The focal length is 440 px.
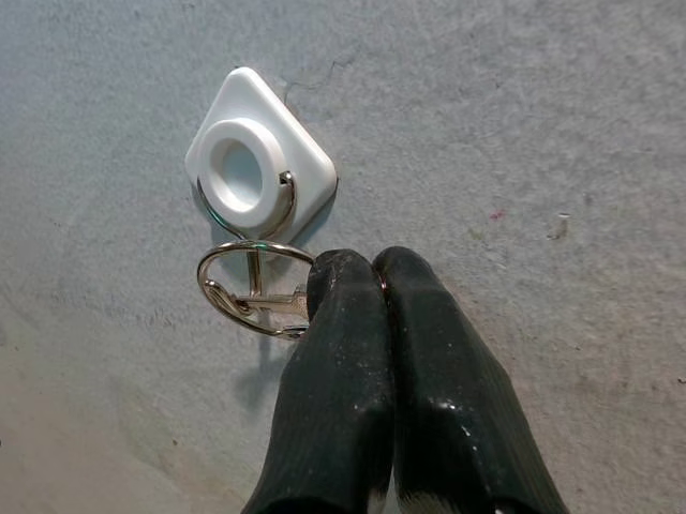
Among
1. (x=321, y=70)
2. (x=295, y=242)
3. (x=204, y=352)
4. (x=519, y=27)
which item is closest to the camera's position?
(x=519, y=27)

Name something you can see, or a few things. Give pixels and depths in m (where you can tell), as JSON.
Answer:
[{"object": "white wall hook", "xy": [259, 165], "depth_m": 0.114}, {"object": "key ring", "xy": [252, 287]}]

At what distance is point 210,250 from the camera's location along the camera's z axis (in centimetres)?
14.0

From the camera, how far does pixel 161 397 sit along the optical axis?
20.1 cm

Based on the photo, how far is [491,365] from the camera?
6.9 centimetres

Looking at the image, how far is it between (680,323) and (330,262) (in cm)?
7.3

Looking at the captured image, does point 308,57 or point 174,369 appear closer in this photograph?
point 308,57

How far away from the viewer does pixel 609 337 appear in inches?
3.51

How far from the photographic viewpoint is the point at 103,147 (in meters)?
0.16

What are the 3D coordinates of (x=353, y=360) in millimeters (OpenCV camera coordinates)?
(1, 15, 61)

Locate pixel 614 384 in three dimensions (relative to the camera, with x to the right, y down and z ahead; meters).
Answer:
(0.058, 0.028, 0.092)

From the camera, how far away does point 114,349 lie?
0.689 feet

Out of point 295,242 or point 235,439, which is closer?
point 295,242

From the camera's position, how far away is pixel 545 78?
0.270 feet

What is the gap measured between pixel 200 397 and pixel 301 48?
143 mm

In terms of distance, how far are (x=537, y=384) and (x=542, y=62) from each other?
7.0 cm

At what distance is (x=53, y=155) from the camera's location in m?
0.18

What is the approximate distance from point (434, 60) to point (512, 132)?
2.2 cm
